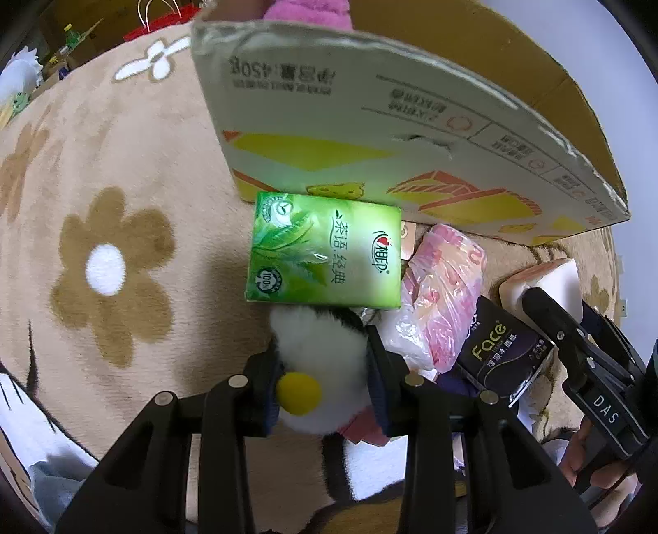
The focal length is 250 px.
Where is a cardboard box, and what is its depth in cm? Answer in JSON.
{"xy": [313, 110], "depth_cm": 6.0}
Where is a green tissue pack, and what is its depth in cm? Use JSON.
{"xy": [316, 249], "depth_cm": 11.2}
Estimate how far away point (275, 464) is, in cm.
12.1
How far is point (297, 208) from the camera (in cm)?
11.5
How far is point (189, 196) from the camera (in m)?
0.134
